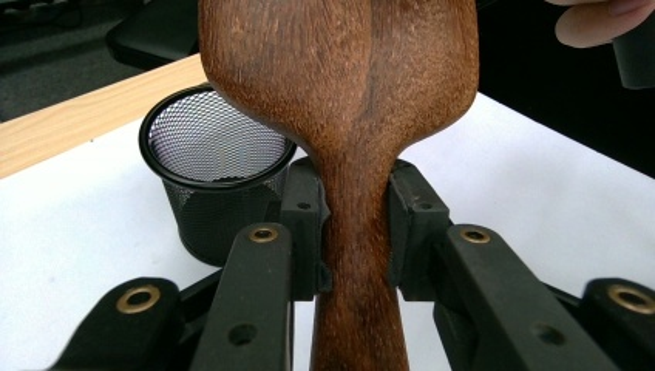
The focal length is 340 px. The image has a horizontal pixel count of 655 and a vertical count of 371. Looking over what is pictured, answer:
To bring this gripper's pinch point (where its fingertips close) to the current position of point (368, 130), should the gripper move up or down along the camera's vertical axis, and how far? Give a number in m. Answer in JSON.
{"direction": "up", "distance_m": 0.019}

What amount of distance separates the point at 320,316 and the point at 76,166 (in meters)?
0.293

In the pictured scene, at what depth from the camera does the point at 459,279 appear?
66 millimetres

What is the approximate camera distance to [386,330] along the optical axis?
0.085 meters

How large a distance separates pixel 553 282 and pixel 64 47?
6.165 ft

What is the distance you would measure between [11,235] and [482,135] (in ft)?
1.459

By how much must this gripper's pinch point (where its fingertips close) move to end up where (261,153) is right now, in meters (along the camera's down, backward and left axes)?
(-0.025, -0.134, 0.058)

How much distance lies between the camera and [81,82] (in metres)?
1.308

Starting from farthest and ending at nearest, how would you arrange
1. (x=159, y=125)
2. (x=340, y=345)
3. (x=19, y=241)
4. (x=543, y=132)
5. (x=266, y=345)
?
(x=543, y=132)
(x=19, y=241)
(x=159, y=125)
(x=340, y=345)
(x=266, y=345)

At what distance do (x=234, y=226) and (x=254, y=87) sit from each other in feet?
0.409

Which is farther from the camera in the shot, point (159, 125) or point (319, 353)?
point (159, 125)

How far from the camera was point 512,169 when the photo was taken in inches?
14.14

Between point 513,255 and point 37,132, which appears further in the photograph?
point 37,132

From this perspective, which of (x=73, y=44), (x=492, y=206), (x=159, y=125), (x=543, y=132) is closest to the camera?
(x=159, y=125)

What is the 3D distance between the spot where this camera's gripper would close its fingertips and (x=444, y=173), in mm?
253

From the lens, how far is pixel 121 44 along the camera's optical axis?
79.9 cm

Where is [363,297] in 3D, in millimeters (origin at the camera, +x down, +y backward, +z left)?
(29, -87, -9)

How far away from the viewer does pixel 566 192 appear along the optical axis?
1.141ft

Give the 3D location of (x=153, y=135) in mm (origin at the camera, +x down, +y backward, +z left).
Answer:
(-29, -194, 101)

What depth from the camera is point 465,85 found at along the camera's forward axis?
10.6cm

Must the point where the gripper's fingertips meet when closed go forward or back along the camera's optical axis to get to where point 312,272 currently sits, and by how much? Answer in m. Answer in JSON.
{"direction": "back", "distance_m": 0.028}

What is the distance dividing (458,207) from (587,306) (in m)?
0.262

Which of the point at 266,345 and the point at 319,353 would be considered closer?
the point at 266,345

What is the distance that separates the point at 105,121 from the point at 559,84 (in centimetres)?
71.8

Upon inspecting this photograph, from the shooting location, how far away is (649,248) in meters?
0.314

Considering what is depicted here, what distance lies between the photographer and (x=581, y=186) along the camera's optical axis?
35.7 cm

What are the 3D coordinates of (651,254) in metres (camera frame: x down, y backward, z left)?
(0.064, -0.310, -0.301)
